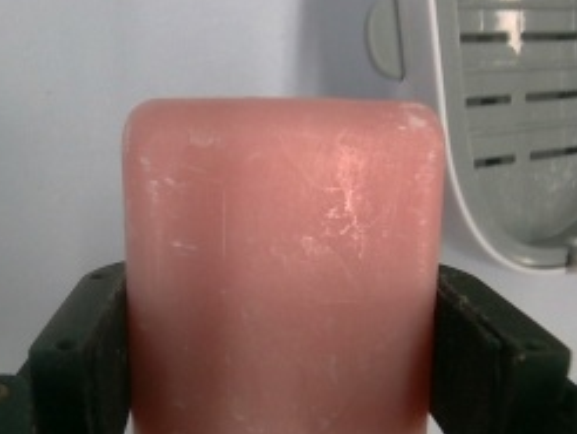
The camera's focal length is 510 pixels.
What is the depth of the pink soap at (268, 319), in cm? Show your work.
True size ≈ 5.1 cm
Edge pixels: (130, 319), (432, 319)
Size in the image = 432 − 130 = 302 px
Depth = focal length × true size ÷ size in the image = 510 × 5.1 ÷ 302 = 8.6 cm
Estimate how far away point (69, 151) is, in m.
0.162
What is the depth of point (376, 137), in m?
0.078
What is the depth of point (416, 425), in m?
0.088
